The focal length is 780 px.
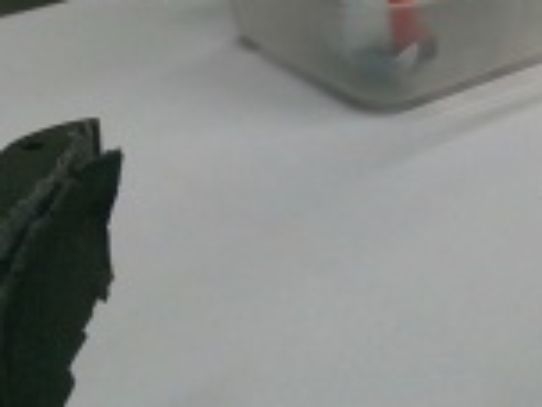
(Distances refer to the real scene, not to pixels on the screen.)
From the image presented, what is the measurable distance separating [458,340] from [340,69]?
14.5cm

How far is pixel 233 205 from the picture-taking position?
10.97 inches

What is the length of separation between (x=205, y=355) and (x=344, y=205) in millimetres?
83

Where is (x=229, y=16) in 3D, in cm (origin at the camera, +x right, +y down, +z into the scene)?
(-2.3, -10.8, 43.9)

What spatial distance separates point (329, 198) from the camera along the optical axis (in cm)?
28.0

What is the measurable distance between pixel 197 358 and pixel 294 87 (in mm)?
170

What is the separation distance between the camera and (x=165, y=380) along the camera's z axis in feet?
0.695

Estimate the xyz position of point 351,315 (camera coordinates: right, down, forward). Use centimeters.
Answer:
(2.4, 3.2, 22.9)

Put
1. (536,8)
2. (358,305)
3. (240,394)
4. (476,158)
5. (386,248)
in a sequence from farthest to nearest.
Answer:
(536,8)
(476,158)
(386,248)
(358,305)
(240,394)

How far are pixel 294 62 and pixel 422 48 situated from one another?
7.1 centimetres

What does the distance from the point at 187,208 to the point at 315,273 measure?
58 millimetres

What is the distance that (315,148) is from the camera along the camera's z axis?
0.310 m

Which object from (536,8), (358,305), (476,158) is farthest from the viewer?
(536,8)

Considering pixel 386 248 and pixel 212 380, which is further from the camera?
pixel 386 248

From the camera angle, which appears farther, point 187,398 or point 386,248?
point 386,248

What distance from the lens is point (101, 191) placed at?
0.099 meters

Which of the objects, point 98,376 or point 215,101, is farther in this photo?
point 215,101

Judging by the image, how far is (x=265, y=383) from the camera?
20.9 centimetres

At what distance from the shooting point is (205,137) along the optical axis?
1.052 feet

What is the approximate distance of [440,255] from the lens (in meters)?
0.251

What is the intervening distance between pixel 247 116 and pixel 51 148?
246mm

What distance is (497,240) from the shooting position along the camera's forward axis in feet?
0.838

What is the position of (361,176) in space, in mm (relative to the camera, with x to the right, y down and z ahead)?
(35, -10, 292)
